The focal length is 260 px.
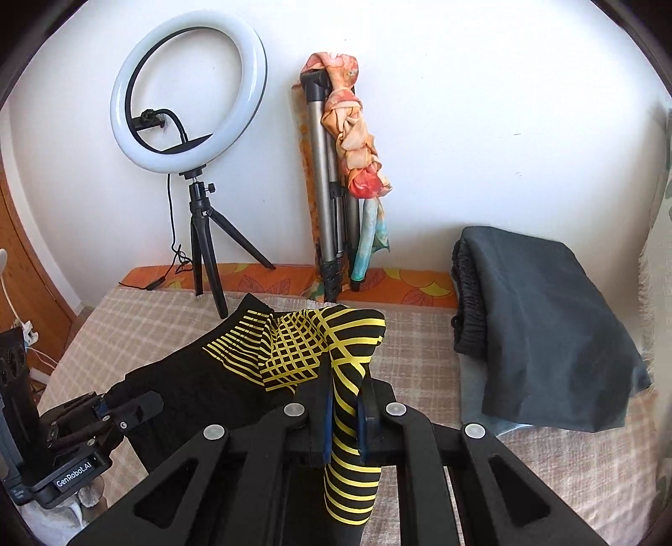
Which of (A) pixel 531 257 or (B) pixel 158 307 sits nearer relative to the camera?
(A) pixel 531 257

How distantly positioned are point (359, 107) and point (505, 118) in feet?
0.623

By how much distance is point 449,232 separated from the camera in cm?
35.6

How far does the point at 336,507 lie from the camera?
0.280ft

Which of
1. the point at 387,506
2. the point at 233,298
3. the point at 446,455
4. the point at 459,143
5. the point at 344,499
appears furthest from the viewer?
the point at 233,298

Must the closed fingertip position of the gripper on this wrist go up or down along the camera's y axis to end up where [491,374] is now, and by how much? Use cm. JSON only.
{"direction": "down", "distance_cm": 3.7}

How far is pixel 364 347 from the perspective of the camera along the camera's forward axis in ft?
0.330

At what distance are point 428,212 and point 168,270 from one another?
57.5cm

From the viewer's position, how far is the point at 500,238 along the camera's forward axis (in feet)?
0.990

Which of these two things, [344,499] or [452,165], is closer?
[344,499]

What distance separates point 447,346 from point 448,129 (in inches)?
10.79

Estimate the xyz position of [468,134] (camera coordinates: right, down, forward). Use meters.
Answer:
(0.165, -0.194, 0.254)

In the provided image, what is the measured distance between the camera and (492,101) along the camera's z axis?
212mm

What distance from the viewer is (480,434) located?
0.197 feet

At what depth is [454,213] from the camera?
0.333 m

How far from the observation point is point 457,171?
0.292 metres

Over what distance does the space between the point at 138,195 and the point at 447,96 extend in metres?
0.607

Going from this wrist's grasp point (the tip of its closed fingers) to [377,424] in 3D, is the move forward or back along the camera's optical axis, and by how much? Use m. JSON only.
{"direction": "back", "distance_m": 0.055}

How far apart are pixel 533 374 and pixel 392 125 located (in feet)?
1.028

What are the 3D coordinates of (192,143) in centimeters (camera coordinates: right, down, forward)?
(-19.8, -20.0, 27.4)

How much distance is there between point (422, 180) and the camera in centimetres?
31.5

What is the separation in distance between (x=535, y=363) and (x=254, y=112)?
1.376 feet

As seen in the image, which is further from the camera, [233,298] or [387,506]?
[233,298]

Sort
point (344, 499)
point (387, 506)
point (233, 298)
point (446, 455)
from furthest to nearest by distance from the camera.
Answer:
point (233, 298) → point (387, 506) → point (344, 499) → point (446, 455)

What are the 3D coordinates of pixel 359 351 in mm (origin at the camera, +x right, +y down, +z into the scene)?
(9, 24, 99)

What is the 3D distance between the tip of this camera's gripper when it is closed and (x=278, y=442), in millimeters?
70

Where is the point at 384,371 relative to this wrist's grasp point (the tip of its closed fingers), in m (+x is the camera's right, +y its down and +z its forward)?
(0.053, 0.059, 0.159)
